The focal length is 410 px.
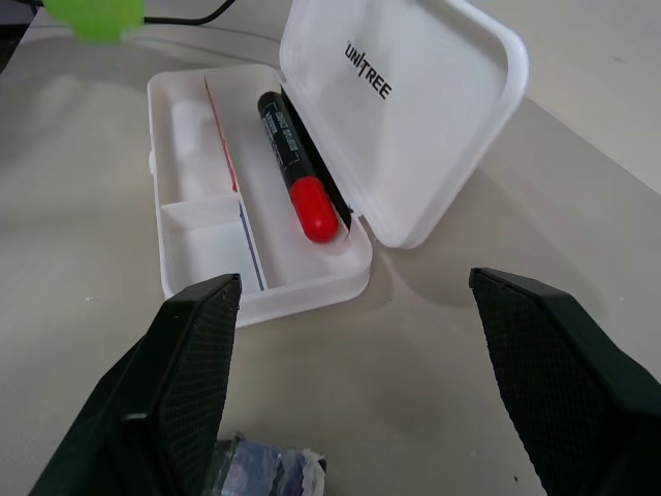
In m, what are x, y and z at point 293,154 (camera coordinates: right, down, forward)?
(-0.015, -0.047, 0.201)

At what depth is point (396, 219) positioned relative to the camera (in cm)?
16.1

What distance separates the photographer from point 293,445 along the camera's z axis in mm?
127

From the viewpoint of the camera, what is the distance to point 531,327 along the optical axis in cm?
7.5

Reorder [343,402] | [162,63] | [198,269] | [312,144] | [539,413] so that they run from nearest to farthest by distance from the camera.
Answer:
[539,413] → [343,402] → [198,269] → [312,144] → [162,63]

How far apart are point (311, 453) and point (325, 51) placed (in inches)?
7.73

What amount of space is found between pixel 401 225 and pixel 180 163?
0.418 feet

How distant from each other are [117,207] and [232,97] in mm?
108

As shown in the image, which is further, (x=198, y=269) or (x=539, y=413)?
(x=198, y=269)

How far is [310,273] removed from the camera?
0.568ft

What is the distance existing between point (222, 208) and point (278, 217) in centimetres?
2.7

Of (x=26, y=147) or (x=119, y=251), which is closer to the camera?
(x=119, y=251)

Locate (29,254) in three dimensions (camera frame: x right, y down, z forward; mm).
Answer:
(-128, 3, 174)

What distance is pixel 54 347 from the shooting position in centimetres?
14.6

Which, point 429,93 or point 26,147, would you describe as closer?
point 429,93

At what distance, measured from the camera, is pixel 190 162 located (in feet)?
0.714

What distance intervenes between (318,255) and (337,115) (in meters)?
0.077

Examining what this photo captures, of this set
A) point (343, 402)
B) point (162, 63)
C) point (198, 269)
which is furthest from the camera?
point (162, 63)

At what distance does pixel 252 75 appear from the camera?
26.3cm

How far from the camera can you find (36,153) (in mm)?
220

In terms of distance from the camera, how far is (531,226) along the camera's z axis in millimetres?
201

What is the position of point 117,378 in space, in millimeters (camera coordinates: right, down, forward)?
(-32, 20, 62)

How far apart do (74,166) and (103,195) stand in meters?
0.032
